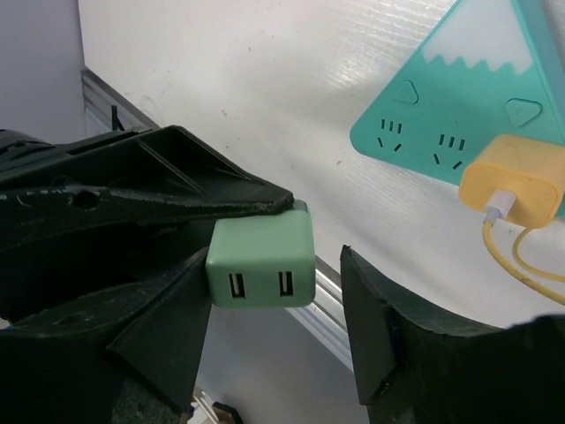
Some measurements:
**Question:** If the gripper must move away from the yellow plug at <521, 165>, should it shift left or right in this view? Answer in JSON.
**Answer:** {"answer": "left"}

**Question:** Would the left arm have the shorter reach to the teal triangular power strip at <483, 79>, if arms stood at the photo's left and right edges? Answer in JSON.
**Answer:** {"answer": "no"}

